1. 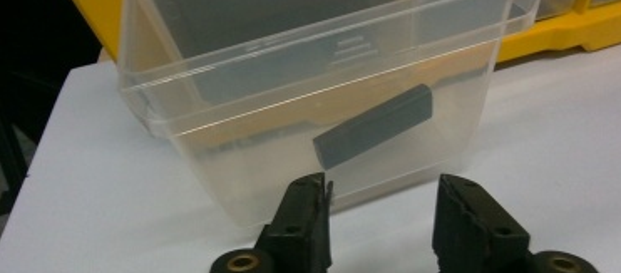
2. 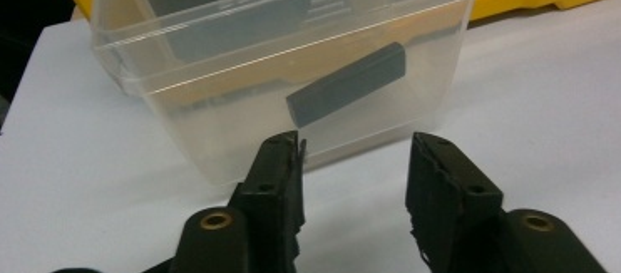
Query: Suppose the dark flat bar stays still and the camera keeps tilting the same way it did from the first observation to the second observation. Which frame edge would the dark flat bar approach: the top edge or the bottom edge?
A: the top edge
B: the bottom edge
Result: A
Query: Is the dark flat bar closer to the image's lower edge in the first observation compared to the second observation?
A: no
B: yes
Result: B
